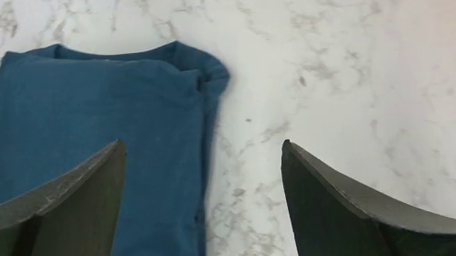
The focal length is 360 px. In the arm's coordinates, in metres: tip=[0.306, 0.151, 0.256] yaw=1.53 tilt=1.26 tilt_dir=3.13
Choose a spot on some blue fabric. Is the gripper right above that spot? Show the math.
Blue fabric: at (63, 102)
Going straight down, the gripper lands at: (225, 209)
Gap right in the picture ~ -0.173 m
Gap up in the picture ~ 0.110 m
Picture right, in the arm's axes = (cos(yaw), sin(yaw)) = (cos(1.53), sin(1.53)) = (0.041, 0.999)
Picture up, in the arm's axes = (-sin(yaw), cos(yaw)) = (-0.999, 0.041)
Move = gap right * picture right + gap up * picture up = -0.173 * (0.041, 0.999) + 0.110 * (-0.999, 0.041) = (-0.117, -0.168) m
Goal = tip + move = (0.306, 0.151) + (-0.117, -0.168) = (0.189, -0.017) m
Length of the move = sqrt((-0.117)**2 + (-0.168)**2) = 0.205 m
Lined up (within 0.02 m)? 0.205 >= 0.02, so no
